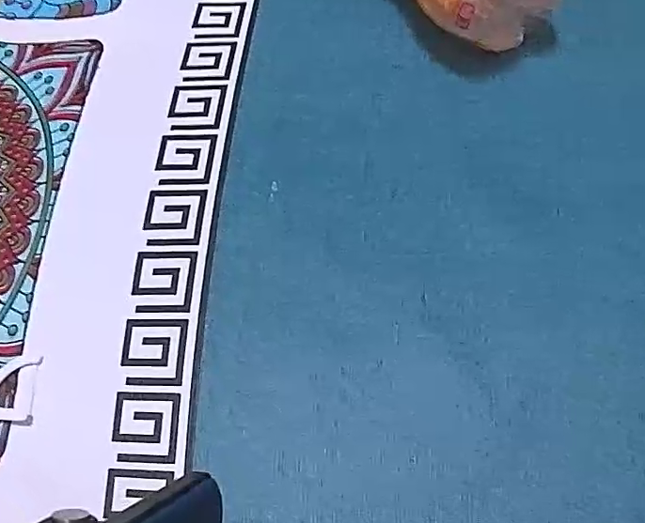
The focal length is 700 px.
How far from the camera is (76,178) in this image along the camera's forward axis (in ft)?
0.835

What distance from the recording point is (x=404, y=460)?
20.5 centimetres

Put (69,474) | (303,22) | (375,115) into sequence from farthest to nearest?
(303,22), (375,115), (69,474)

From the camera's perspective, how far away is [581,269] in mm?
232

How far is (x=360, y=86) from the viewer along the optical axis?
27.1 cm

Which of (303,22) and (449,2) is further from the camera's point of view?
(303,22)

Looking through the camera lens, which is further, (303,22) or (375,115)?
(303,22)

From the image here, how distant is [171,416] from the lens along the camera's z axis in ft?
0.702

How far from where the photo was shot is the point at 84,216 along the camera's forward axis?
0.247 meters

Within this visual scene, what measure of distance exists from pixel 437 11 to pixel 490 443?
0.160m

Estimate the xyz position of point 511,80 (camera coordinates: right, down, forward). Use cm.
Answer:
(7.4, -7.5, 27.2)

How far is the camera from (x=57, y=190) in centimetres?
25.3

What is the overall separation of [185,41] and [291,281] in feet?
0.402

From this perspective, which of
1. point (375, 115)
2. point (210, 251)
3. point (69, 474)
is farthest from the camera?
point (375, 115)

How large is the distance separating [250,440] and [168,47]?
0.169 m

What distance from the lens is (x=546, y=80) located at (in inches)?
10.70

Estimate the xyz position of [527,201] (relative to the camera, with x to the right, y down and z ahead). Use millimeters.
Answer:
(73, -22, 245)

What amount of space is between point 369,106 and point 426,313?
3.45 inches

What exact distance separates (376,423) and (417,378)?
19mm

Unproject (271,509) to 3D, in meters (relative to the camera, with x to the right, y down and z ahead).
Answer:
(-0.017, 0.073, 0.200)

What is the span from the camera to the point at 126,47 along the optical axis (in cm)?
28.5

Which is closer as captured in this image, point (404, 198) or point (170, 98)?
point (404, 198)

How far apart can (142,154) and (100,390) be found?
0.298 feet
